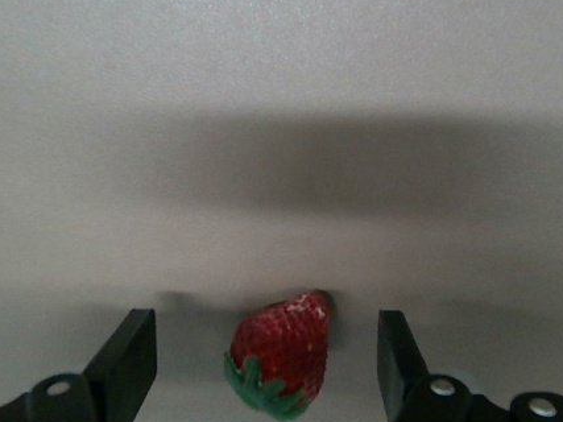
How far is the strawberry from the end of the gripper fingers? Give it in cm.
2.1 centimetres

